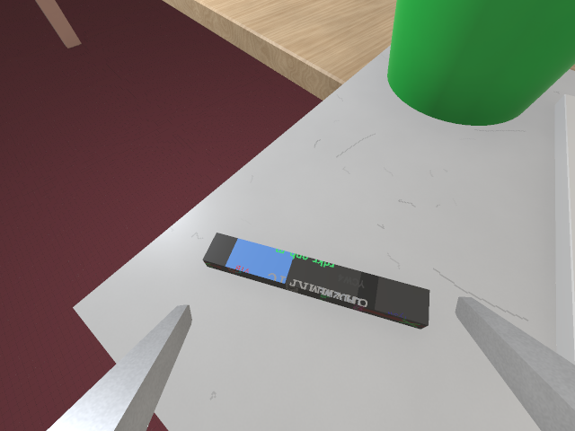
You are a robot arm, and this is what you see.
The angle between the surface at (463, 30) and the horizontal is 83°.
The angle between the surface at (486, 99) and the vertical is 8°.
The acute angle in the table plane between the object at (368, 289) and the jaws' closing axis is 18°.
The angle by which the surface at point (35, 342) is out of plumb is 90°.
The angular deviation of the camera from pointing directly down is 33°.
